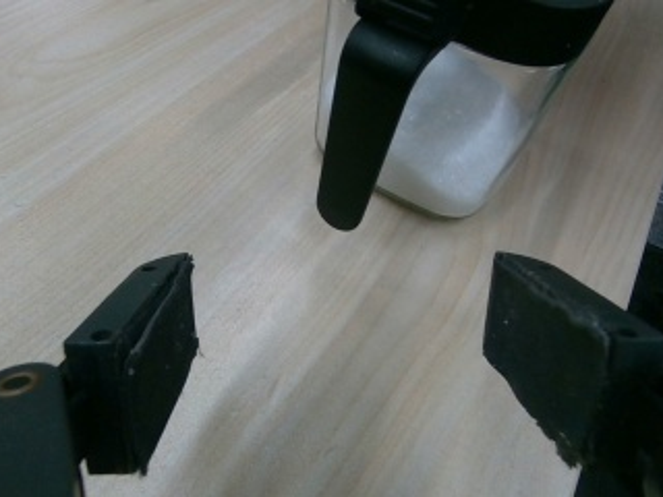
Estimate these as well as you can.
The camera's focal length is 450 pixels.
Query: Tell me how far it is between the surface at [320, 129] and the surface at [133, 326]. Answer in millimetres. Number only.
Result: 123
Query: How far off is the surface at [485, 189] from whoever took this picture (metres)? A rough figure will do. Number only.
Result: 0.16
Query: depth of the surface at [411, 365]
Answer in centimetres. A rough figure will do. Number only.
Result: 14
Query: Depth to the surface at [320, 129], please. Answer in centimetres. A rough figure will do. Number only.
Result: 17
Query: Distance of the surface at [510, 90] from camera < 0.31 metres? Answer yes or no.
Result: Yes
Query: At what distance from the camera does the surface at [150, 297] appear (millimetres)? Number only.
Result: 75
